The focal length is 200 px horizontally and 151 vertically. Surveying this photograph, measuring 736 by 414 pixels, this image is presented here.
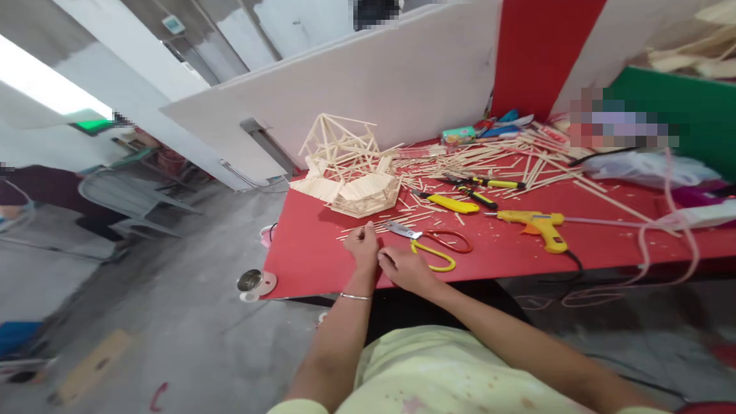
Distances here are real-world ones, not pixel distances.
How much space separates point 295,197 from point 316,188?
22.5 cm

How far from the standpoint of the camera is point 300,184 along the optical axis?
0.479 m

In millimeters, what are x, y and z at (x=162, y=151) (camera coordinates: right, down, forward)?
(-2676, -950, 2564)

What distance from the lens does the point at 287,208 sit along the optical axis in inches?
25.13

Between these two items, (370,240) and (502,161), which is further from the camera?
(502,161)

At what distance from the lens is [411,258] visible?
35.4cm

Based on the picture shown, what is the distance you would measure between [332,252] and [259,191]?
2226 millimetres

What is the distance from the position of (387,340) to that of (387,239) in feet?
0.857

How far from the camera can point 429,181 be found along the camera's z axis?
23.25 inches

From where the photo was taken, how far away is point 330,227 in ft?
1.877

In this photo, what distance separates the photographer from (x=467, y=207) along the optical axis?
476mm

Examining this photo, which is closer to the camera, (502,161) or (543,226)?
(543,226)

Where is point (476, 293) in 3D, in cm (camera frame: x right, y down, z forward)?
(29.9, 31.9, 55.4)

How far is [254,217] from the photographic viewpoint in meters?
1.867

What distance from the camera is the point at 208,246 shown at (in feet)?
5.585

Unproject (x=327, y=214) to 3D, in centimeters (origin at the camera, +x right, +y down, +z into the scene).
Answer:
(-12.3, 2.9, 60.7)

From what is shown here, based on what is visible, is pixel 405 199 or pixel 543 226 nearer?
pixel 543 226

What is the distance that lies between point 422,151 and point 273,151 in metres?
0.511

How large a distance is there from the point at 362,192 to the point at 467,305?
31.6 centimetres

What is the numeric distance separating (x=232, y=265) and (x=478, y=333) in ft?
5.392

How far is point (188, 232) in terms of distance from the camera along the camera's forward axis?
1957mm
